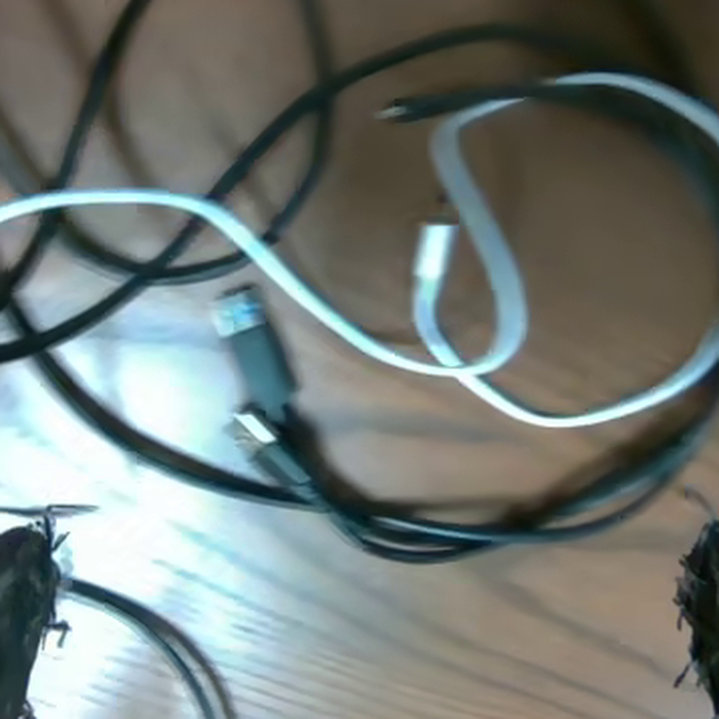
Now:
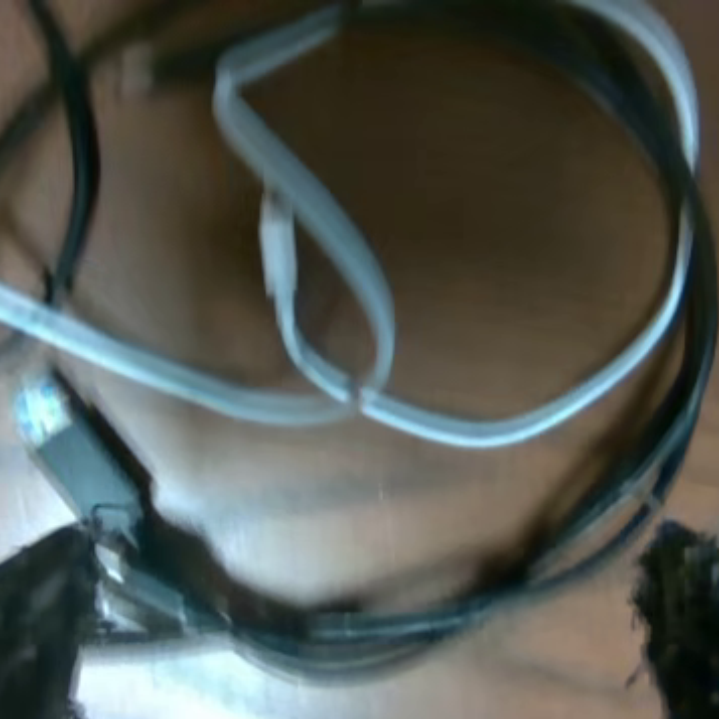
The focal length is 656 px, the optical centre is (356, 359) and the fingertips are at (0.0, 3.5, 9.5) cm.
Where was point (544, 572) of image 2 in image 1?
[551, 525]
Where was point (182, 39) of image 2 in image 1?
[418, 81]
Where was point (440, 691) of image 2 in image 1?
[453, 585]
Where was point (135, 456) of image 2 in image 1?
[290, 359]
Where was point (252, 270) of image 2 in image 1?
[404, 250]
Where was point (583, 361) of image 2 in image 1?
[622, 386]
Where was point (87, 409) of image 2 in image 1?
[268, 317]
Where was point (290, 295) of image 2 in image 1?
[432, 282]
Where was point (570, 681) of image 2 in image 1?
[543, 606]
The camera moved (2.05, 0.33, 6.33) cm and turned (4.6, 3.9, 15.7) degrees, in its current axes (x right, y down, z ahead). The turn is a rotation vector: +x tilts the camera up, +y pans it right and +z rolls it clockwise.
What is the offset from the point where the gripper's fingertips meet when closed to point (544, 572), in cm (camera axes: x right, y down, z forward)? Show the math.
In image 1: (551, 525)
Lens distortion: small
Corrected for the turn = (551, 525) rotated by (-4.6, -3.9, -15.7) degrees = (552, 524)
Disparity in y = 524 - 572 = -48 px
Pixels from centre = 524 - 359 = 165 px
Depth = (focal length × move down - pixels from centre × move ahead) / disparity = (656 × 0.33 - 165 × 6.33) / (-48) = (216.48 - 1044.45) / (-48) = -827.97 / (-48) = 17.2 cm
Right of the camera = (x - centre x) × depth / focal length = (544 - 356) × 17.2 / 656 = 4.9 cm
Down from the camera = (y - centre y) × depth / focal length = (572 - 359) × 17.2 / 656 = 5.6 cm
Offset = (right, down, depth) - fingertips = (4.9, 5.6, 17.2) - (0.0, 3.5, 9.5) = (4.9, 2.1, 7.7) cm
Between the fingers? no
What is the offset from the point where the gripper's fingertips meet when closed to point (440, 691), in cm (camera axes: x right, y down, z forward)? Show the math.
In image 1: (453, 585)
Lens distortion: small
Corrected for the turn = (453, 585) rotated by (-4.6, -3.9, -15.7) degrees = (476, 612)
Disparity in y = 612 - 691 = -79 px
Pixels from centre = 612 - 359 = 253 px
Depth = (focal length × move down - pixels from centre × move ahead) / disparity = (656 × 0.33 - 253 × 6.33) / (-79) = (216.48 - 1601.49) / (-79) = -1385.01 / (-79) = 17.5 cm
Right of the camera = (x - centre x) × depth / focal length = (440 - 356) × 17.5 / 656 = 2.2 cm
Down from the camera = (y - centre y) × depth / focal length = (691 - 359) × 17.5 / 656 = 8.9 cm
Offset = (right, down, depth) - fingertips = (2.2, 8.9, 17.5) - (0.0, 3.5, 9.5) = (2.2, 5.4, 8.0) cm
Between the fingers? no
